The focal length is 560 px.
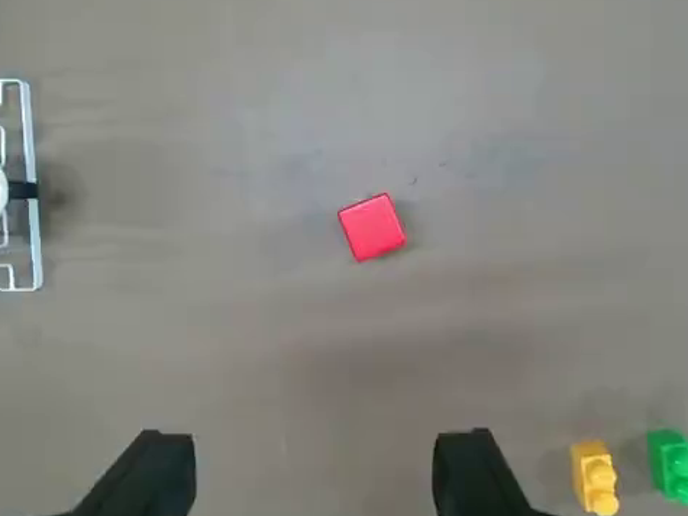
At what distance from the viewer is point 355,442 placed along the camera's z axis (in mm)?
635

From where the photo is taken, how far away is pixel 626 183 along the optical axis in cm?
58.8

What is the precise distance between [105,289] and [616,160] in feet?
1.884

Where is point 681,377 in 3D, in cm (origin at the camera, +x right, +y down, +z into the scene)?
(37.4, 13.3, 60.8)

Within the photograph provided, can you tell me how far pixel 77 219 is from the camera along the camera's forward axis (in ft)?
2.045

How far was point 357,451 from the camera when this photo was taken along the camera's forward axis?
636mm

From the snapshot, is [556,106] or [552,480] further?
[552,480]

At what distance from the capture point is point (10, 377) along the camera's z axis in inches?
25.52

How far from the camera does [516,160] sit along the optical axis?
591 mm

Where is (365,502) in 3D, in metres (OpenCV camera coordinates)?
(0.025, 0.283, 0.643)

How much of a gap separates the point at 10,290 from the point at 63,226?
3.84 inches

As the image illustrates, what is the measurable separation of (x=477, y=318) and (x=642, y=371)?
19.4cm

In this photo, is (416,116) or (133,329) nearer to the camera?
(416,116)

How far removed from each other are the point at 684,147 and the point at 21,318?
0.752 m

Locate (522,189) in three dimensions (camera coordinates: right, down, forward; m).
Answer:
(0.190, -0.073, 0.594)

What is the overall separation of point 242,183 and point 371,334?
0.710 ft

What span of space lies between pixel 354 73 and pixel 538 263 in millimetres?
282

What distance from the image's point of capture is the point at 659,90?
57.6 cm

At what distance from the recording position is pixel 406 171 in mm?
599

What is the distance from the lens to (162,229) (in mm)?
619
